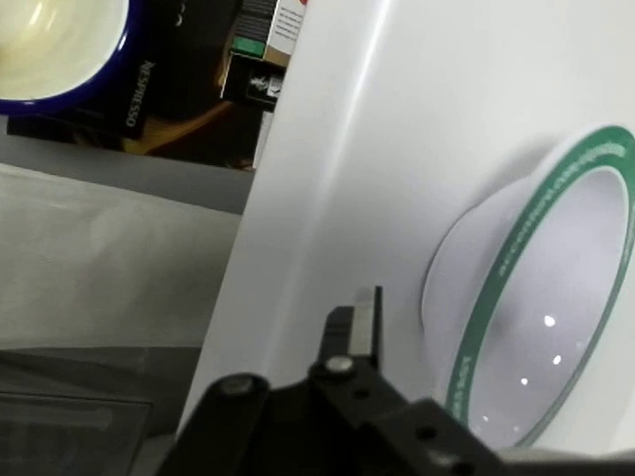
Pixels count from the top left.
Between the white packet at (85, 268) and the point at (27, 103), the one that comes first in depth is the point at (27, 103).
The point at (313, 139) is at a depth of 19.9 cm.
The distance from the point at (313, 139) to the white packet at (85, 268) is 19.9 cm.
